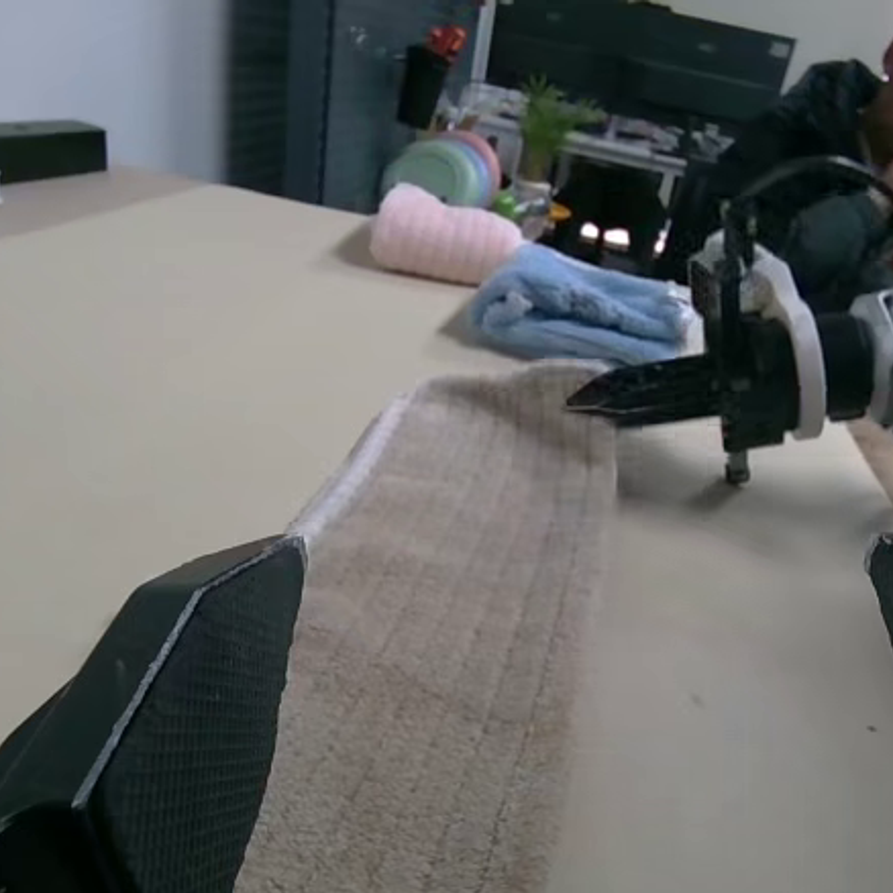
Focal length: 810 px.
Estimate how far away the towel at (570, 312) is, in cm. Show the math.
Actual size: about 13.5 cm
Opposite edges: (483, 286), (682, 346)
Size in the image = sqrt((682 - 483)^2 + (346 - 286)^2) = 208 px
Distance from the camera = focal length * actual size / size in the image = 810 * 13.5 / 208 = 52.6 cm
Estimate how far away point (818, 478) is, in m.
0.44
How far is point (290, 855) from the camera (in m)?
0.18
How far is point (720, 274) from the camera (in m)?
0.36
